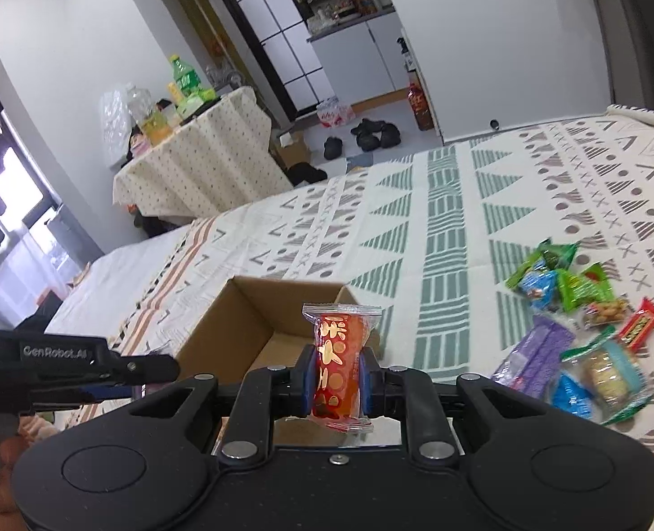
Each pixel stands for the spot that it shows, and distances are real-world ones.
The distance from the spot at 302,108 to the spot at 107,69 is 2.11 meters.
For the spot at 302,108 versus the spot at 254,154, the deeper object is the spot at 302,108.
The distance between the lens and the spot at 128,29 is 1.23 meters.
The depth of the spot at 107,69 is 1.37 meters.
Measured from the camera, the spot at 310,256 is 0.52 meters away.
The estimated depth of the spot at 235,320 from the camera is 0.35 meters.
